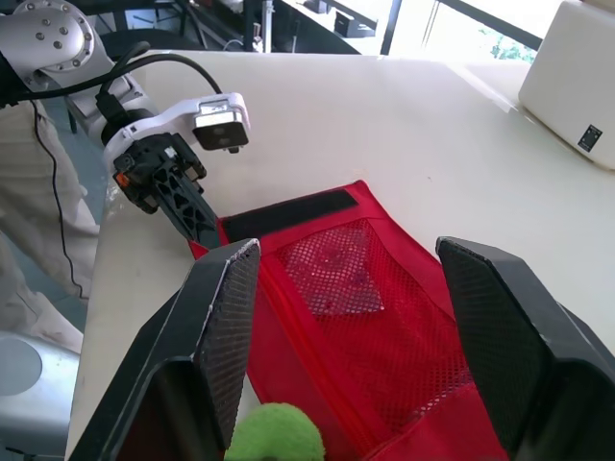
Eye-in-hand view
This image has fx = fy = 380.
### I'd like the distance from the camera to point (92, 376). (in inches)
9.7 in

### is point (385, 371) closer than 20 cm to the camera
no

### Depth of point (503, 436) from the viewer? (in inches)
2.8 in

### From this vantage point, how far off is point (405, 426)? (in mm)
221 mm

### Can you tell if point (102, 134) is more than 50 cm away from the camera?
no

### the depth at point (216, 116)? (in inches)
12.4 in

